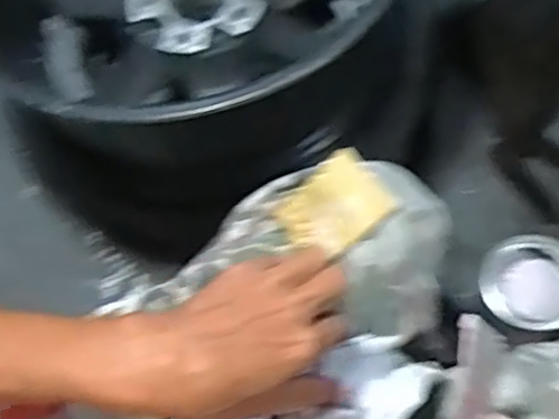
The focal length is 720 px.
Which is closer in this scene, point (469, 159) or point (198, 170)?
point (198, 170)

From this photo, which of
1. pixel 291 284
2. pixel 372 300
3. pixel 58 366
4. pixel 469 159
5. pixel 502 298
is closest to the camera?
pixel 58 366

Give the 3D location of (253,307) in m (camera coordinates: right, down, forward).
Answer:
(-0.015, 0.057, 0.421)

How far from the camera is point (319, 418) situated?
1.550 feet

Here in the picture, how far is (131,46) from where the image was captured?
33.08 inches

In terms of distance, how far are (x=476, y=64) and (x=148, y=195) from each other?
0.463 metres

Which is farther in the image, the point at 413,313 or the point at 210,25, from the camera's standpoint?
the point at 210,25

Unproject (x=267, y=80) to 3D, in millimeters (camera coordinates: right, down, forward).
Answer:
(-10, -106, 588)

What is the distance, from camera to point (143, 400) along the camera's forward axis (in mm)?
392

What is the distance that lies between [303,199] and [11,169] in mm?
630

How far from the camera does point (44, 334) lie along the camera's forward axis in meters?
0.413

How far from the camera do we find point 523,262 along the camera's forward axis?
31.30 inches

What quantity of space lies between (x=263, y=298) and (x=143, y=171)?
0.431 meters

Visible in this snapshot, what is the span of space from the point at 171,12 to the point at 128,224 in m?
0.255

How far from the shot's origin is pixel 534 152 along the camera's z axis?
0.941 m

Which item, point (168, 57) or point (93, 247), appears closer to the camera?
point (168, 57)

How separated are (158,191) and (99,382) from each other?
42.9cm

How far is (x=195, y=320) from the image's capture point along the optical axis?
0.412 meters

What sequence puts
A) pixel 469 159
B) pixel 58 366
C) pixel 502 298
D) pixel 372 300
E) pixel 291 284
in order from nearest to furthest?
pixel 58 366 < pixel 291 284 < pixel 372 300 < pixel 502 298 < pixel 469 159

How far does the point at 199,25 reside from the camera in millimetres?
823

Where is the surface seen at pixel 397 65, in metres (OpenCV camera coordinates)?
(0.138, -0.169, 0.831)

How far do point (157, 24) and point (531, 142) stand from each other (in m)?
0.516

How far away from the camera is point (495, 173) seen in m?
0.958
